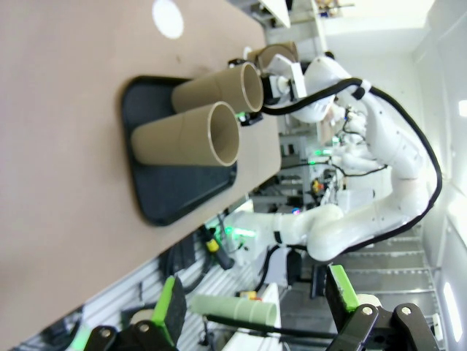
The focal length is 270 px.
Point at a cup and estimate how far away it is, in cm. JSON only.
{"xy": [201, 135], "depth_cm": 32.0}
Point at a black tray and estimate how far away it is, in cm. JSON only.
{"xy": [171, 191], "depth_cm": 48.6}
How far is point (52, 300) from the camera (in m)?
0.264
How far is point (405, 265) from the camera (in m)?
3.677
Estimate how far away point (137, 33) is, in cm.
40.4
